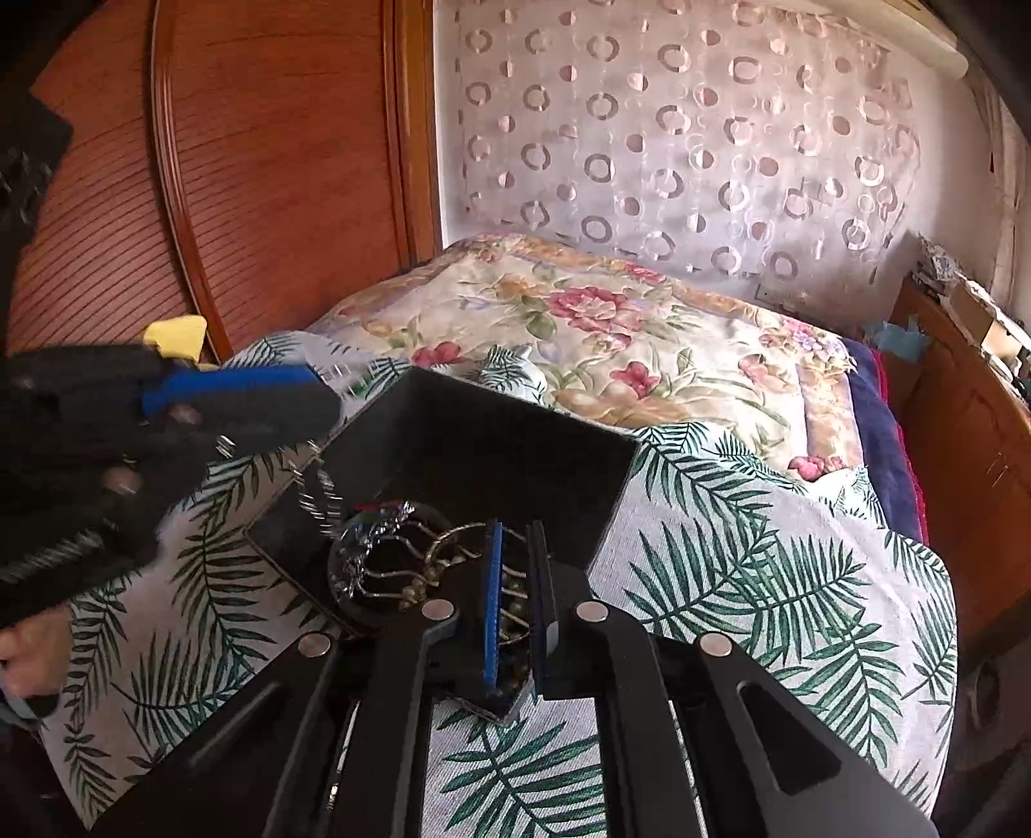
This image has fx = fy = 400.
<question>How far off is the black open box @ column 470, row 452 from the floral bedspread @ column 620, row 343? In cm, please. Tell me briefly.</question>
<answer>Just about 72.1 cm.</answer>
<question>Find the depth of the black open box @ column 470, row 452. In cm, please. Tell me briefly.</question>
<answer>Close to 21.2 cm.</answer>
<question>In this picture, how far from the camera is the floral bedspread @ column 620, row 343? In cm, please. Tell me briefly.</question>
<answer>I'd say 84.9 cm.</answer>
